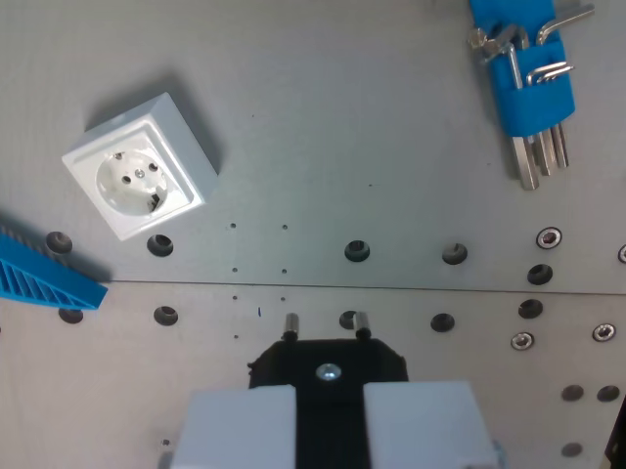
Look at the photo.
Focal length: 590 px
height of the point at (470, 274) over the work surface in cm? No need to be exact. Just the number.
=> 0
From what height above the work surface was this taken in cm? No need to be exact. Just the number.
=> 37
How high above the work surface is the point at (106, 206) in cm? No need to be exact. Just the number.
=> 5
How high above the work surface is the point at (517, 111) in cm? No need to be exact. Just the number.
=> 2
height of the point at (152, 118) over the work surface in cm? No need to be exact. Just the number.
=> 5
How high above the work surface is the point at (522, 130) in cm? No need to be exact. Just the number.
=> 2
